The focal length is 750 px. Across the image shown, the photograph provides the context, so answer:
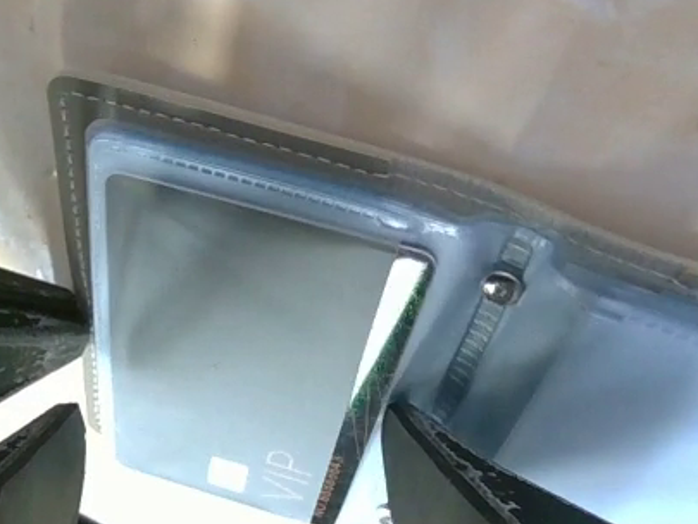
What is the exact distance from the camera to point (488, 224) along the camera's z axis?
0.386 feet

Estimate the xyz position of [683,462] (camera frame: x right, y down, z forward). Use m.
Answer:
(0.056, 0.034, 0.131)

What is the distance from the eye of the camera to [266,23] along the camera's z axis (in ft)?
0.367

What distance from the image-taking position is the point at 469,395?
0.445 feet

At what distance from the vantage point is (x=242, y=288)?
0.133m

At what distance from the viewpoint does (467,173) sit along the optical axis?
0.117 m

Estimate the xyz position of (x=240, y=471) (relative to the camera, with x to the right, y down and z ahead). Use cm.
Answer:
(-2.5, 4.8, 16.5)

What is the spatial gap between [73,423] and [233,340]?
0.110 feet

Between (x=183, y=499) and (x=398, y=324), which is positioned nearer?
(x=398, y=324)

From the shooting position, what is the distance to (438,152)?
11.6 cm

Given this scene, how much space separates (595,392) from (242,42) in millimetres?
80

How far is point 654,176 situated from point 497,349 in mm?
37

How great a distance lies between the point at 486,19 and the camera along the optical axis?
0.340ft

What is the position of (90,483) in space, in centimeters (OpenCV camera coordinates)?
(-7.7, 6.6, 20.9)

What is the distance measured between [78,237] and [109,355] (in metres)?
0.026

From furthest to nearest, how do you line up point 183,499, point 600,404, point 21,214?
point 183,499 > point 21,214 > point 600,404

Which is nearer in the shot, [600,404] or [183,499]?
[600,404]

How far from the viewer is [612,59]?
0.102 metres

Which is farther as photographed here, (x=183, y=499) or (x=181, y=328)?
(x=183, y=499)

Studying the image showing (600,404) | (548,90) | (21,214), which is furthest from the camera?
(21,214)

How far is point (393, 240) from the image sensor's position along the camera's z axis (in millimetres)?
120

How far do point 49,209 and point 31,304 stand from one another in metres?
0.021

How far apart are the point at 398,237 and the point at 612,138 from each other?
3.3 cm
